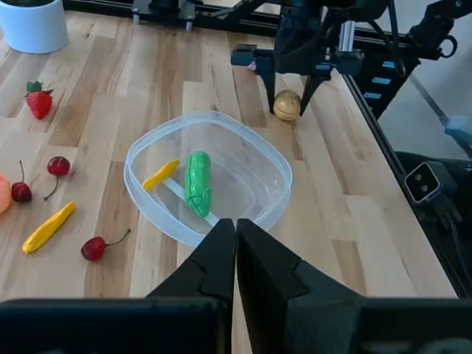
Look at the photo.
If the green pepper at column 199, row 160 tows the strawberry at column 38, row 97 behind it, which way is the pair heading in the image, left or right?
right
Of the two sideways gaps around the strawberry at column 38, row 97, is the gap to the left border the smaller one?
yes
